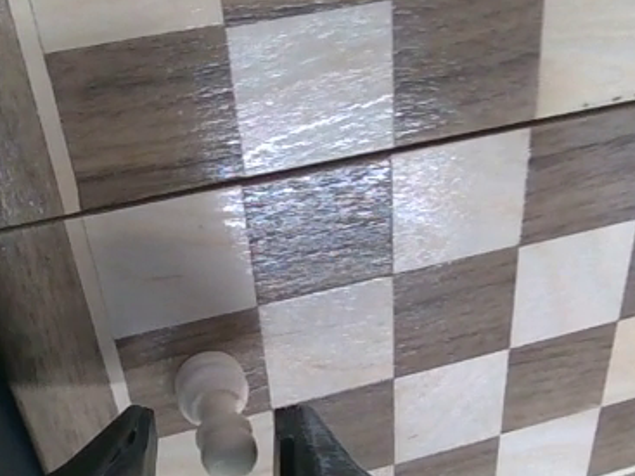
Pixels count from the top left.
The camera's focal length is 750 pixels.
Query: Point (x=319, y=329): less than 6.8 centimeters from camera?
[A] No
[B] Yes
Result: A
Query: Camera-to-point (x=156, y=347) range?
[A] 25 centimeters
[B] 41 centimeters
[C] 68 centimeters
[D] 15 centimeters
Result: D
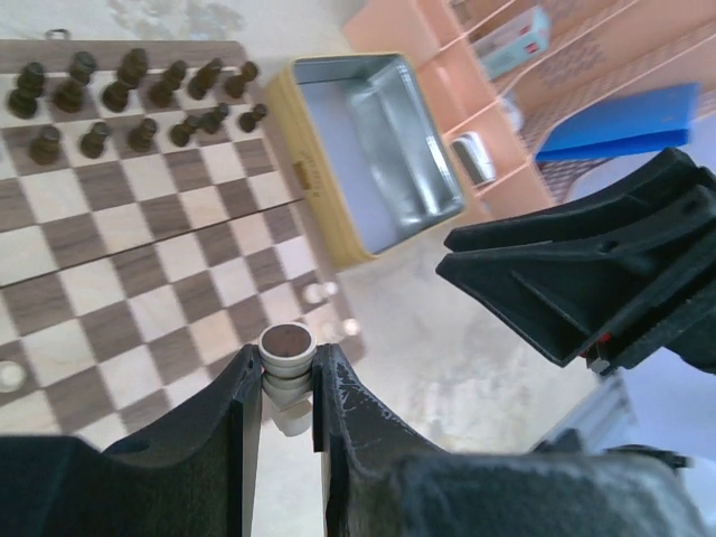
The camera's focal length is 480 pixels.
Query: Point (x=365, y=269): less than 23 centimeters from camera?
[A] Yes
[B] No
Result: B
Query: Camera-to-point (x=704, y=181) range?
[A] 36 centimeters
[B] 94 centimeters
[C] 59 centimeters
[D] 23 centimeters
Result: D
